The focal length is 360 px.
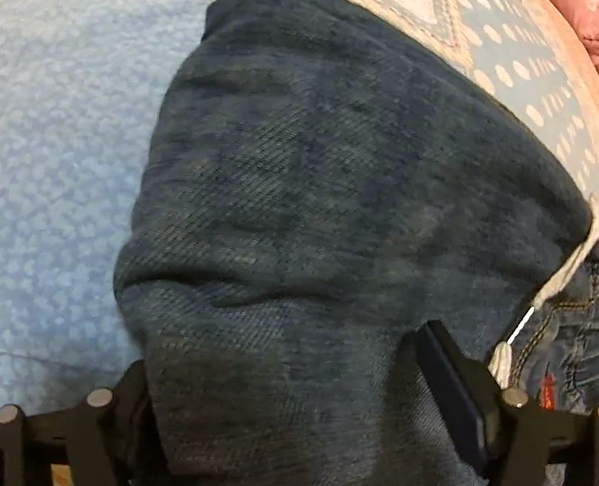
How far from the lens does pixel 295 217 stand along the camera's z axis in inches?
3.52

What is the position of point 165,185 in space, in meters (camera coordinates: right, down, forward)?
(-0.034, -0.014, 0.085)

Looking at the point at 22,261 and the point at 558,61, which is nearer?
the point at 22,261

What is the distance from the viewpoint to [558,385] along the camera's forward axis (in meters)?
0.148

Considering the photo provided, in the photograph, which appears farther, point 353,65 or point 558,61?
point 558,61

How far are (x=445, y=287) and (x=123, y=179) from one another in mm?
119

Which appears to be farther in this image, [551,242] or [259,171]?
[551,242]

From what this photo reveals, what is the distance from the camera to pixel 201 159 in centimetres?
8.4

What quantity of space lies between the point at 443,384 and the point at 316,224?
0.056m

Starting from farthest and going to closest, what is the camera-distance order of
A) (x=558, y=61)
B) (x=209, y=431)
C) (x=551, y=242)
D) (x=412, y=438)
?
(x=558, y=61), (x=551, y=242), (x=412, y=438), (x=209, y=431)

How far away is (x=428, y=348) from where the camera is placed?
0.318 feet

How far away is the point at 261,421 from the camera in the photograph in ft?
0.260

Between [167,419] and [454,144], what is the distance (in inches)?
4.36

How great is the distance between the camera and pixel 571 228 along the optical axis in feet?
0.408

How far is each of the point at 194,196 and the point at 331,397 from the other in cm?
6.4

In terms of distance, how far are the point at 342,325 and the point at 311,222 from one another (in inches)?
1.22

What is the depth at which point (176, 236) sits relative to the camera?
80 mm

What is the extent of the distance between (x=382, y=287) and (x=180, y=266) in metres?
0.058

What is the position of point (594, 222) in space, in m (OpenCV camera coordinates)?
(0.140, -0.009, 0.126)

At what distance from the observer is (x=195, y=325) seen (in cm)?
7.9

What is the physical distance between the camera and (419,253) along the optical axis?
0.106m

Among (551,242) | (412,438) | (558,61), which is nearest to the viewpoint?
(412,438)

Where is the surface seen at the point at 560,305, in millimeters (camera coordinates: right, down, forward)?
(126, 31, 137)
